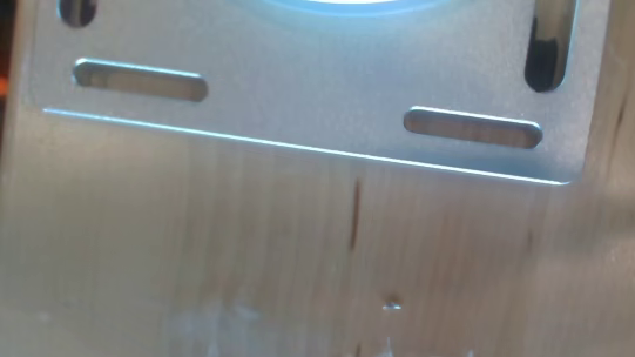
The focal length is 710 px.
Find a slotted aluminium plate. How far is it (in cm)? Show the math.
Position in the image: (317, 103)
Endpoints: (26, 91), (595, 91)
Size in pixels = 595 - 26 = 569 px
Real size ~ 12.9 cm
Depth = focal length * real size / size in pixels = 710 * 12.9 / 569 = 16.1 cm
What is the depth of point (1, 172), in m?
0.172
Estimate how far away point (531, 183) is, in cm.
16.8
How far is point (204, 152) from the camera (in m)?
0.170
